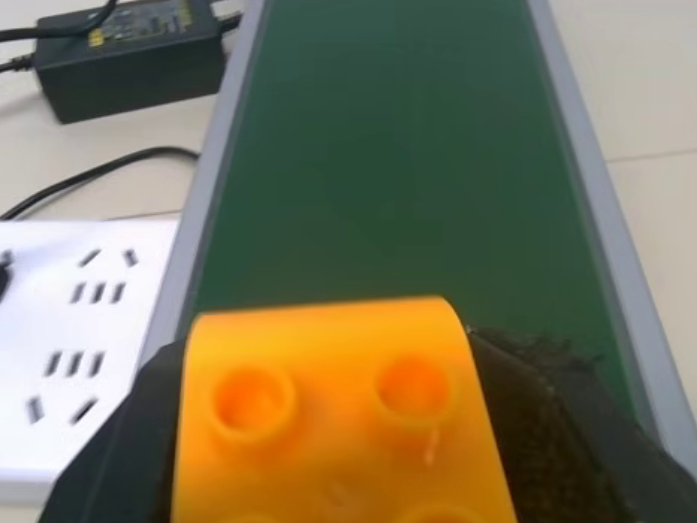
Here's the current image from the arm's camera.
Input: What distance is there between point <447, 9> and point <147, 56>? (in centimetres)
Output: 16.2
Input: What distance is there between point <133, 148> and point <416, 39>? (in centimetres)
Output: 16.5
Input: What distance is there between point <681, 195> and point <62, 478>? (in centimetres)
Output: 25.5
